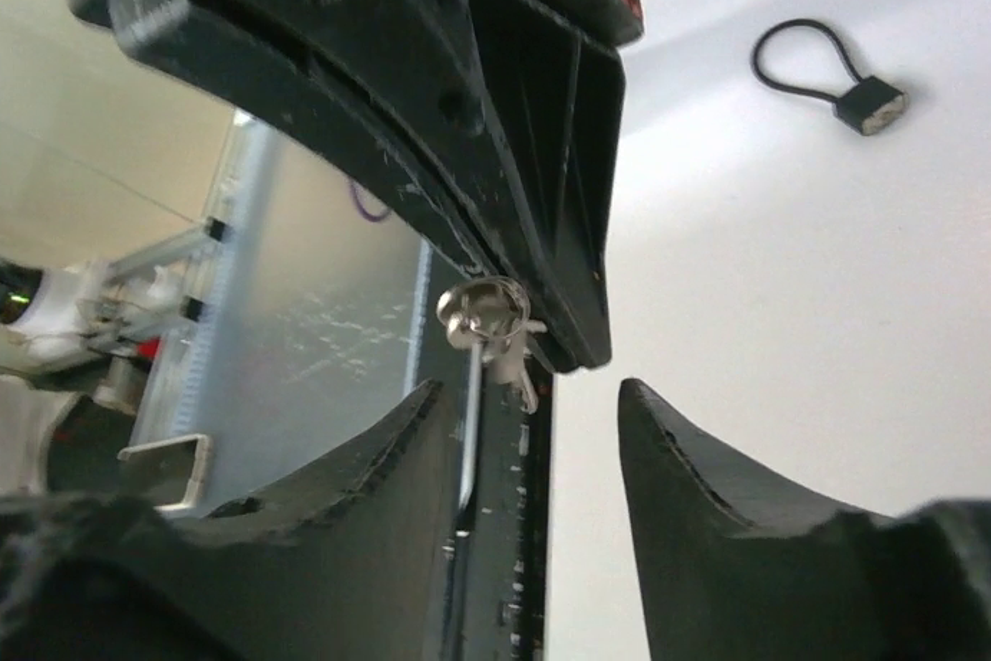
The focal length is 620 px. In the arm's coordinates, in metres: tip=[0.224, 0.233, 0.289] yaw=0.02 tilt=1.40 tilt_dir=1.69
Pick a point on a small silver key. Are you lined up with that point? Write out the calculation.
Small silver key: pixel (506, 357)
Where the gripper would land if lowered vertically: (779, 539)
Offset right in the image ≈ -0.006 m
Offset up in the image ≈ 0.009 m
Image right, in the arm's axes = (cos(yaw), sin(yaw)) = (cos(0.02), sin(0.02)) = (1.000, 0.020)
Image up, in the arm's axes = (-sin(yaw), cos(yaw)) = (-0.020, 1.000)
Move = offset right × image right + offset up × image up = -0.006 × (1.000, 0.020) + 0.009 × (-0.020, 1.000) = (-0.006, 0.009) m
New position = tip + move = (0.224, 0.233) + (-0.006, 0.009) = (0.218, 0.242) m
Distance to move = √((-0.006)² + 0.009²) = 0.011 m
Lined up (within 0.02 m)? 0.011 < 0.02, so yes
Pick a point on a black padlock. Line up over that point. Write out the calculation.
Black padlock: pixel (866, 105)
Where the gripper would land if lowered vertically: (779, 539)
Offset right in the image ≈ 0.113 m
Offset up in the image ≈ 0.267 m
Image right, in the arm's axes = (cos(yaw), sin(yaw)) = (cos(0.02), sin(0.02)) = (1.000, 0.020)
Image up, in the arm's axes = (-sin(yaw), cos(yaw)) = (-0.020, 1.000)
Move = offset right × image right + offset up × image up = 0.113 × (1.000, 0.020) + 0.267 × (-0.020, 1.000) = (0.108, 0.269) m
New position = tip + move = (0.224, 0.233) + (0.108, 0.269) = (0.332, 0.502) m
Distance to move = √(0.108² + 0.269²) = 0.290 m
Lined up before moving (within 0.02 m)? 0.290 ≥ 0.02, so no
